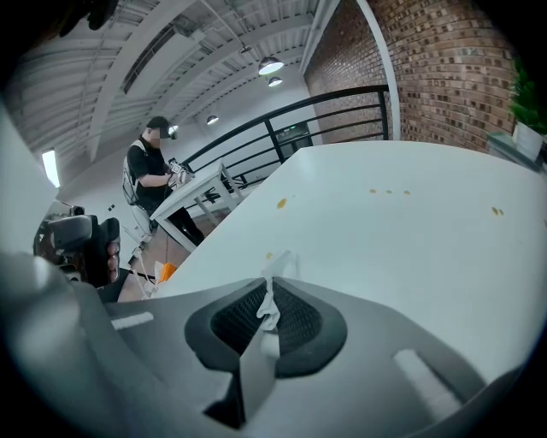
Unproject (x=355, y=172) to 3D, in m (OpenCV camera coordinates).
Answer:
(0.143, -0.069, 0.189)

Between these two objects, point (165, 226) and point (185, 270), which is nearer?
point (185, 270)

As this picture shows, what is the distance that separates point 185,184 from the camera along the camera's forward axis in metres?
0.94

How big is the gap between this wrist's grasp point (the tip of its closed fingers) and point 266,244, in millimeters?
51

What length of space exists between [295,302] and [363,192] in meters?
0.16

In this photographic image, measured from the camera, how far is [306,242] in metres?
0.13

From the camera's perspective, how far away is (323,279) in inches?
3.88

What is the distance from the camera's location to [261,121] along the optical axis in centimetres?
128.6

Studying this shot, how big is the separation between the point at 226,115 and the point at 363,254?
265.77 inches

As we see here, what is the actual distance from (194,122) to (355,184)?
23.393ft

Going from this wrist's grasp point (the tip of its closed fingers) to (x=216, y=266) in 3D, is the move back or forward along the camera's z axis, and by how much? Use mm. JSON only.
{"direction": "forward", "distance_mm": 53}

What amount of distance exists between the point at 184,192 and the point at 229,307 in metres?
0.86

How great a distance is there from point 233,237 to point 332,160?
0.823 ft

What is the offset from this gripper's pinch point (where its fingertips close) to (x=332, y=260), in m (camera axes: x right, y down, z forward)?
(0.064, -0.010, 0.001)

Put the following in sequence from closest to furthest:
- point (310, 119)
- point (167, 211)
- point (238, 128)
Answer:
point (167, 211)
point (310, 119)
point (238, 128)

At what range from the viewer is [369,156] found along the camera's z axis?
20.6 centimetres

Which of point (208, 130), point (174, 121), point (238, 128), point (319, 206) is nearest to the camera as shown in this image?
point (319, 206)

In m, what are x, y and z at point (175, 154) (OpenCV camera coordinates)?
(-3.668, -2.266, 4.006)

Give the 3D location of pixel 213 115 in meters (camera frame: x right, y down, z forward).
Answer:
(-2.323, -3.913, 4.164)

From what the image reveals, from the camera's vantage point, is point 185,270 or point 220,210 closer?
point 185,270

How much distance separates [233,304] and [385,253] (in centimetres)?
12.7

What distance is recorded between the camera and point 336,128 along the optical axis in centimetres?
124.6

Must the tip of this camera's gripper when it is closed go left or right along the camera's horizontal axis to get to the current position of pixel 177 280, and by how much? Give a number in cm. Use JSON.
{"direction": "left", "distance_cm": 14.5}

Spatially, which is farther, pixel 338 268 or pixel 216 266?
pixel 216 266

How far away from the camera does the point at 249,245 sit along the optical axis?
16.5 centimetres

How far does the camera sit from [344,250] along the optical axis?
0.358ft

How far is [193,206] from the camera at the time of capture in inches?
102.47
